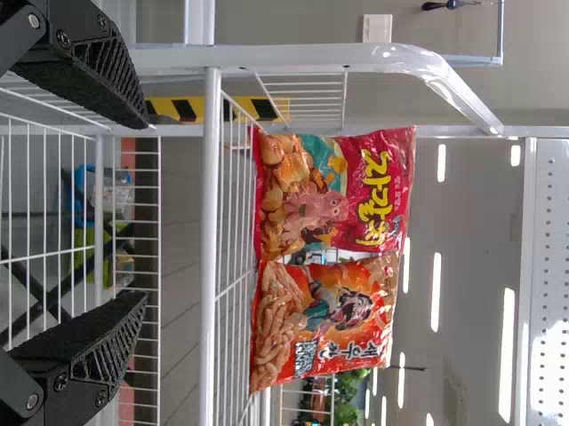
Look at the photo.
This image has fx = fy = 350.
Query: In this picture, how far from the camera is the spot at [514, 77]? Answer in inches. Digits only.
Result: 53.9
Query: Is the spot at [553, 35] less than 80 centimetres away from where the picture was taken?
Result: Nope.
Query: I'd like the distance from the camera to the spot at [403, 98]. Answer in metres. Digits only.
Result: 1.441
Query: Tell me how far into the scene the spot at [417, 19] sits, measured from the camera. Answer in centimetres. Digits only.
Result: 142.4
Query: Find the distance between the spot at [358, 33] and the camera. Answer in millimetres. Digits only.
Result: 1464
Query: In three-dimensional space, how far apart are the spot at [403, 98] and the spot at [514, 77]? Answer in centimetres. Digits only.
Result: 42.9
